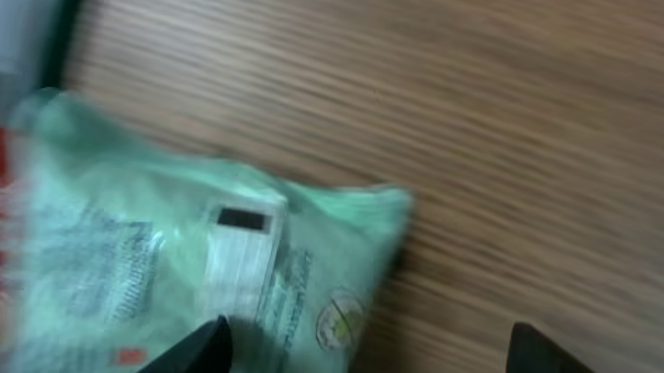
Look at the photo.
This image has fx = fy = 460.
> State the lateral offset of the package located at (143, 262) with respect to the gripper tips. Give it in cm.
left 4.8
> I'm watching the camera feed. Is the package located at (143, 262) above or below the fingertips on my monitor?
above
